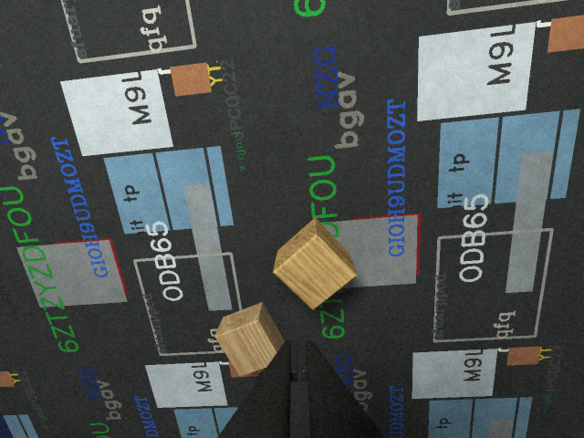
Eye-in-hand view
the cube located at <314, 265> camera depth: 16.4 centimetres
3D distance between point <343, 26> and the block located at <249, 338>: 19.1 centimetres
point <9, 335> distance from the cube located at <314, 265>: 24.8 centimetres
